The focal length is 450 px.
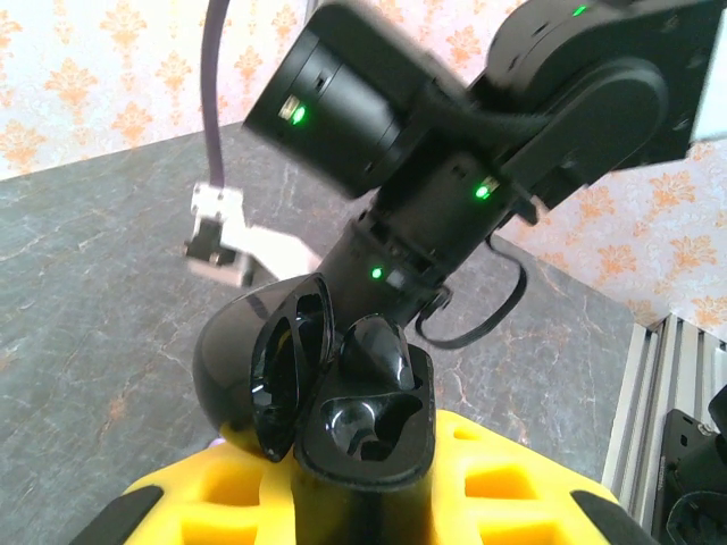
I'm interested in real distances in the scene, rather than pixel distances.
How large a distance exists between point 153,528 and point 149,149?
0.69 m

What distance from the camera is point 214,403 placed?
0.06 m

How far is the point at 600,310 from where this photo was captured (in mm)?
622

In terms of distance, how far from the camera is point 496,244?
692 mm

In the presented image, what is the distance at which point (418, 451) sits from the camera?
0.203 ft

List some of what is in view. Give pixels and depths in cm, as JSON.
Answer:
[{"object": "black charging case", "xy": [369, 414], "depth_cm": 7.3}]

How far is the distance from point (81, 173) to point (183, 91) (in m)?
0.20

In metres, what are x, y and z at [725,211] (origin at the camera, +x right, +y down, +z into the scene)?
(0.479, -0.081, 0.577)

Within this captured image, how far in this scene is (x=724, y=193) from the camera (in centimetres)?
56.9

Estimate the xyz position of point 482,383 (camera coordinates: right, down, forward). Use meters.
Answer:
(0.130, 0.115, 0.466)

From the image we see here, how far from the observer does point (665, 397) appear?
522mm

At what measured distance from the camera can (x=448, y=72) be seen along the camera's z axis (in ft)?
0.67

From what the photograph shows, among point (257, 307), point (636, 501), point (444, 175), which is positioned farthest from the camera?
point (636, 501)

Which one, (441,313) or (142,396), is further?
(441,313)

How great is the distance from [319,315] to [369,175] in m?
0.11

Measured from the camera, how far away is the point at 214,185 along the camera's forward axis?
0.22 m

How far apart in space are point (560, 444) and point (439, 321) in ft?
0.57

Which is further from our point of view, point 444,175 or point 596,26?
point 444,175
